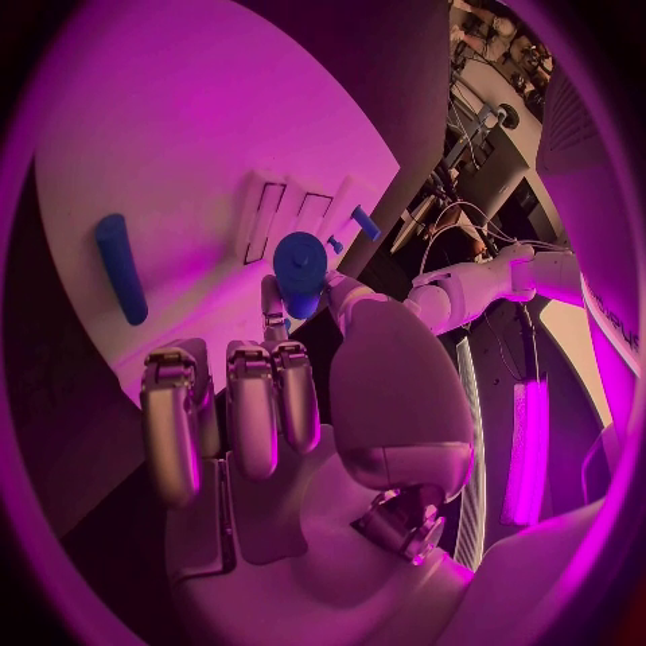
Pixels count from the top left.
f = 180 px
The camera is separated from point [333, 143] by 12.2 cm.
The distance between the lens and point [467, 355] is 241.5 cm.
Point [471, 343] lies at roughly 244.9 cm from the camera.
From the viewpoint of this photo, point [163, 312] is 10.3 cm away.
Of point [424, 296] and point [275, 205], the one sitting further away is point [424, 296].
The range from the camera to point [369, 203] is 26.3 cm.
